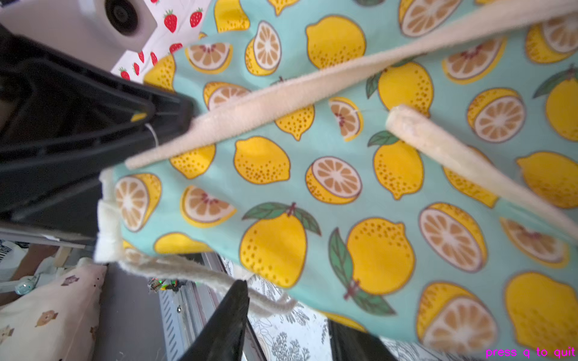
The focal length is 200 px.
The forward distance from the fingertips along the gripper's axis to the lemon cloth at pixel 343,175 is 12 millimetres.
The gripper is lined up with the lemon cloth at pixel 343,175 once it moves 23 millimetres right and 52 millimetres up.
